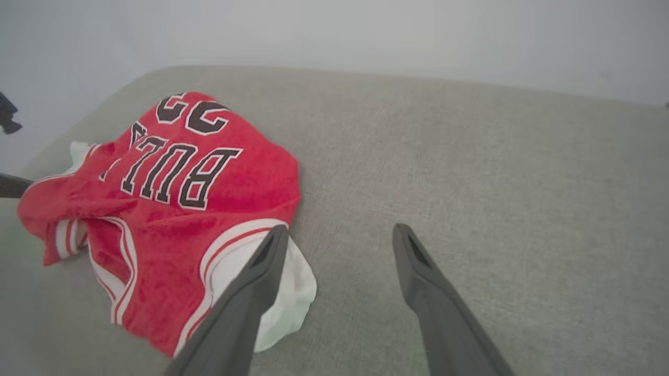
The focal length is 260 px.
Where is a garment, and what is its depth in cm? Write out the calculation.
Location: (173, 196)
Edge pixels: (97, 277), (238, 115)
Apparent size = √((238 - 97)² + (277 - 115)²) = 215 px
Actual size ≈ 19.7 cm
Distance = focal length · actual size / apparent size = 260 · 19.7 / 215 = 23.8 cm
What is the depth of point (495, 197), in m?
0.222
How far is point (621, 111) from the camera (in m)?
0.277
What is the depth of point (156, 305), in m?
0.200
